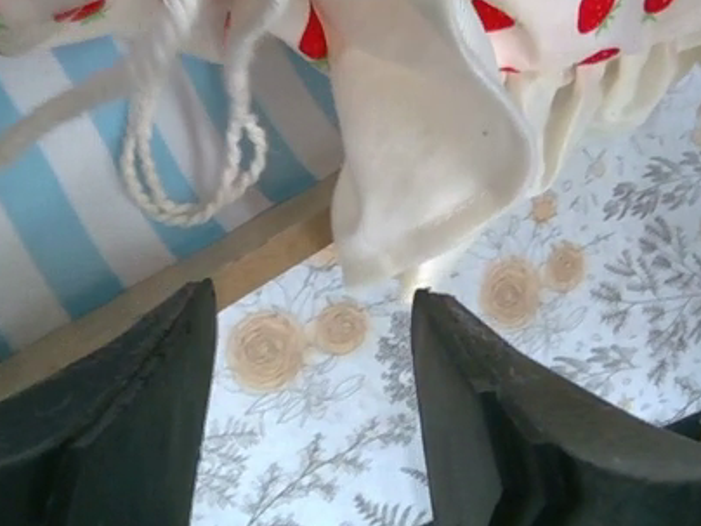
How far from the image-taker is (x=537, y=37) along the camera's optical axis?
0.214m

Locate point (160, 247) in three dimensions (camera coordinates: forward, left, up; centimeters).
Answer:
(25.2, 6.5, 0.5)

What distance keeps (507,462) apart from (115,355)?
5.6cm

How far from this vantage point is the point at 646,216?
0.470m

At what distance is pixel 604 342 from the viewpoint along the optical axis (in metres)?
0.459

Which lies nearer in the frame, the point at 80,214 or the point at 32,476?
the point at 32,476

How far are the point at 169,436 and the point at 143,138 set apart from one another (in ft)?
0.526

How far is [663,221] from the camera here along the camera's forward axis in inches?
18.75

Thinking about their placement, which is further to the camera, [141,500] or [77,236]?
[77,236]

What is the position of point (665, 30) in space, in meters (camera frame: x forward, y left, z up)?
(0.259, -0.110, 0.081)

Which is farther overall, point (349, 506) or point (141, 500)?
point (349, 506)

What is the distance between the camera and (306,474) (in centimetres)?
37.9

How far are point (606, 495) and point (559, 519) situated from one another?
0.036ft

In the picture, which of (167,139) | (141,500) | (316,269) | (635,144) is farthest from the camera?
(635,144)

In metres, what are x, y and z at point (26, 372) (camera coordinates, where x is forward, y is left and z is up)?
(0.221, 0.097, -0.032)

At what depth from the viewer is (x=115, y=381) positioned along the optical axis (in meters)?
0.094

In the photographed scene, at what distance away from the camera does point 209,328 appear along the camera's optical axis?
0.144 meters

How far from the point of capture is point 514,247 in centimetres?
42.8

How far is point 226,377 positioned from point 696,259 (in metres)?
0.317

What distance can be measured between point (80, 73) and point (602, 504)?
0.762 feet

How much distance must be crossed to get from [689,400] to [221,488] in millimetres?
309

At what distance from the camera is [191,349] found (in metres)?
0.126

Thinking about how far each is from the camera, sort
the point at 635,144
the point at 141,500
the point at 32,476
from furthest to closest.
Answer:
the point at 635,144 → the point at 141,500 → the point at 32,476
